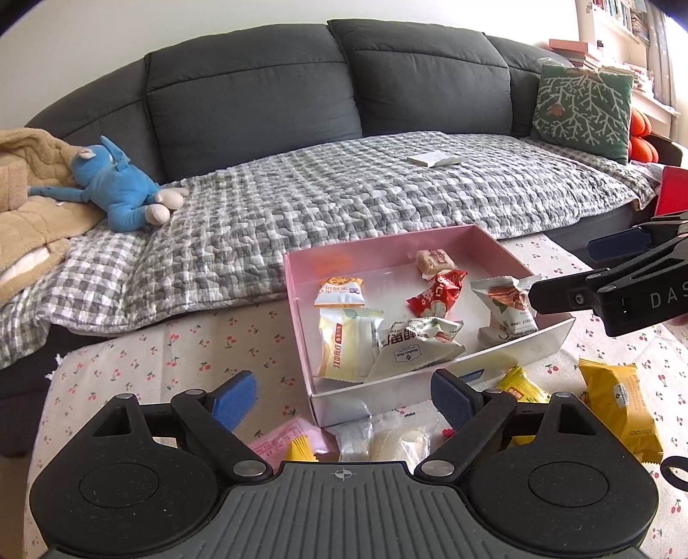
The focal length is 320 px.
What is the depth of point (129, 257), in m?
0.465
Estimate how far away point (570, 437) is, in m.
0.060
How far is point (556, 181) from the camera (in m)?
0.496
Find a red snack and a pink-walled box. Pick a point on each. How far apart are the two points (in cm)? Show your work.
Red snack: pixel (435, 301), depth ≈ 30.9 cm
Pink-walled box: pixel (385, 261), depth ≈ 39.6 cm
Difference across the image ≈ 6.2 cm
Depth difference = 39.6 - 30.9 = 8.7 cm
Distance = √(difference across the image² + depth difference²) = √(6.2² + 8.7²) = 10.7 cm
